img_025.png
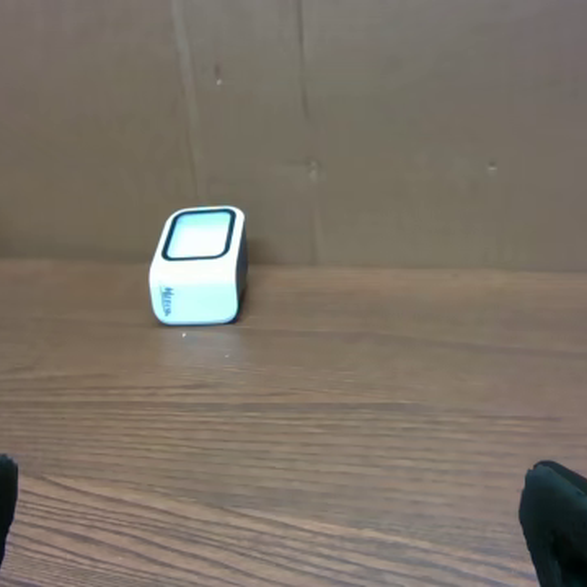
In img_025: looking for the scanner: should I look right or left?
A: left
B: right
A
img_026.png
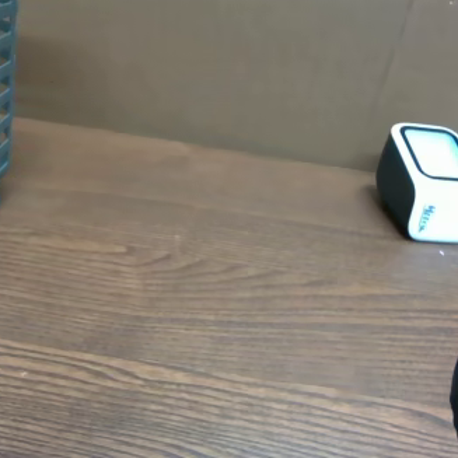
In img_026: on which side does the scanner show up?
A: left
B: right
B
